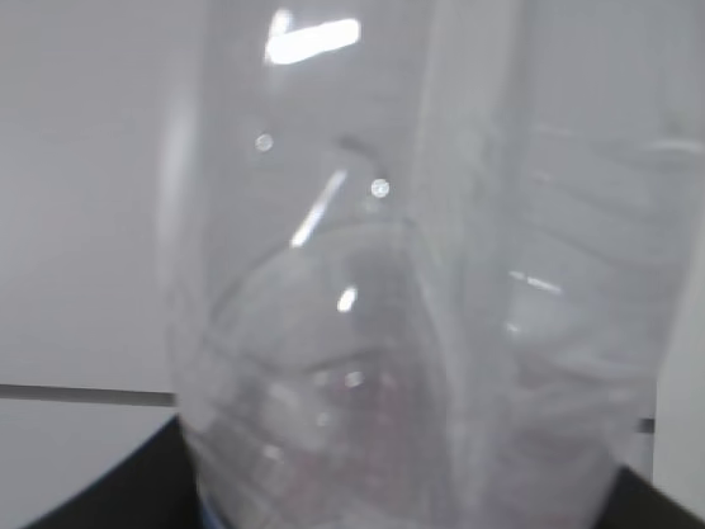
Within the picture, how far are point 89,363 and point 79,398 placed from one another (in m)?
0.02

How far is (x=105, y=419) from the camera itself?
0.38 meters

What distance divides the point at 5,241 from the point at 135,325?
0.280ft

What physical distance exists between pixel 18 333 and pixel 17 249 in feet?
0.16

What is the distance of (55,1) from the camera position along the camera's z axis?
1.098 ft

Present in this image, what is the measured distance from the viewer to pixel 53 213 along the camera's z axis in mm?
355

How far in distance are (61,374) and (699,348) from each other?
0.35m

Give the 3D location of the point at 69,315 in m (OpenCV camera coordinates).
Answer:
(-0.163, 0.029, 0.366)

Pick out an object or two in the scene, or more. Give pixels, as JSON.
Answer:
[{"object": "clear bottle", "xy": [441, 275]}]

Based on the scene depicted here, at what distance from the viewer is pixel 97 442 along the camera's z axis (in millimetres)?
376

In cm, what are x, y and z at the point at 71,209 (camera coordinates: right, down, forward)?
(-15.7, -3.1, 35.3)

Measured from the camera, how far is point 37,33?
0.34 m

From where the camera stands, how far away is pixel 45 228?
0.36 m

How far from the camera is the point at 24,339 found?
0.37 meters

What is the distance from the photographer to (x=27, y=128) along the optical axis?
34.7 centimetres
